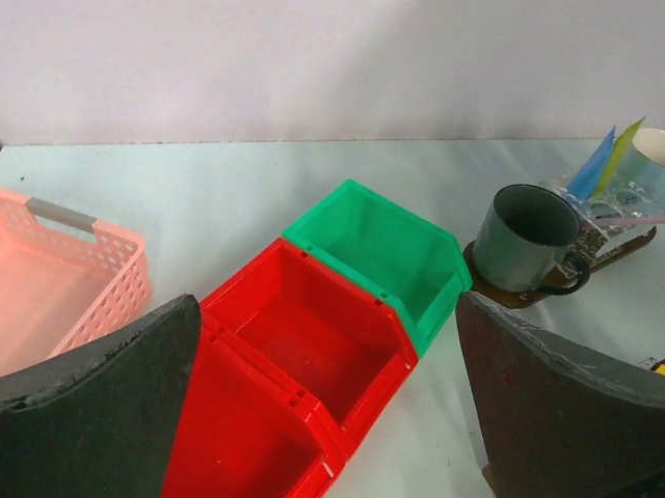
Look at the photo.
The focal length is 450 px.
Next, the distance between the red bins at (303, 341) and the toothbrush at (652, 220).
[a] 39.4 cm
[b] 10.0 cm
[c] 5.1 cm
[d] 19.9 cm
a
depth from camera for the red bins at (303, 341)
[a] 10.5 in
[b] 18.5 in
b
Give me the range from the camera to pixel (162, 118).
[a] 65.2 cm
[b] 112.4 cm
a
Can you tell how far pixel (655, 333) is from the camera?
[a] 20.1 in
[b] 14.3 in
a
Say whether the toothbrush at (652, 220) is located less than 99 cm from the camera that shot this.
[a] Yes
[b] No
a
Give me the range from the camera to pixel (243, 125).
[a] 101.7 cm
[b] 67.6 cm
b
